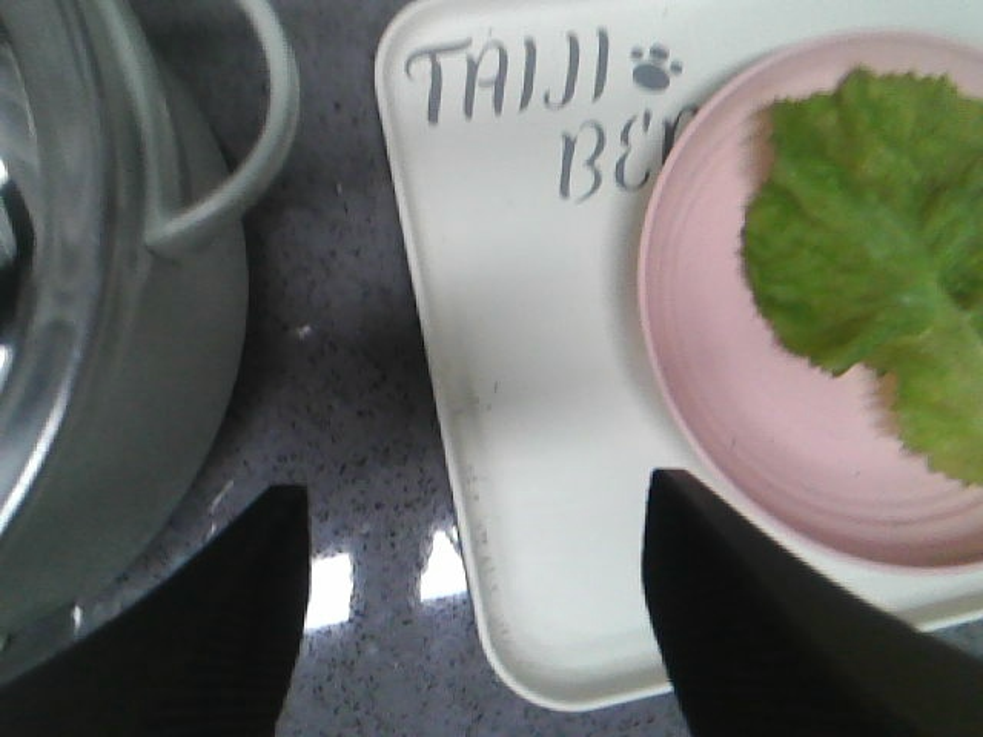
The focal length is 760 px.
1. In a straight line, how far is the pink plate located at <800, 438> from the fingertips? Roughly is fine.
8 in, roughly.
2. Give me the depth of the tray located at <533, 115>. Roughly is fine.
11 in, roughly.
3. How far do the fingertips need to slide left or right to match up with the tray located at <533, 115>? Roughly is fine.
Looks like 1 in right.
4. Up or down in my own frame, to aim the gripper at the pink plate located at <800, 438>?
Move the gripper down.
